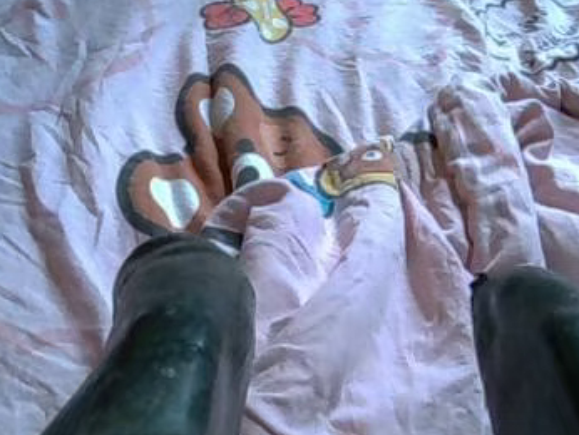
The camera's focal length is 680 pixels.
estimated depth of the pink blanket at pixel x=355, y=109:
0.51 m.
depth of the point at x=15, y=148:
0.46 m.
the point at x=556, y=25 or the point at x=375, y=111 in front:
The point at x=375, y=111.
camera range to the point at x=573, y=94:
0.46 m.
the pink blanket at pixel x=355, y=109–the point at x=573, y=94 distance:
0.16 m.
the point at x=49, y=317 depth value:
0.38 m.
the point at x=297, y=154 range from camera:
0.47 m.
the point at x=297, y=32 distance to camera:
0.58 m.
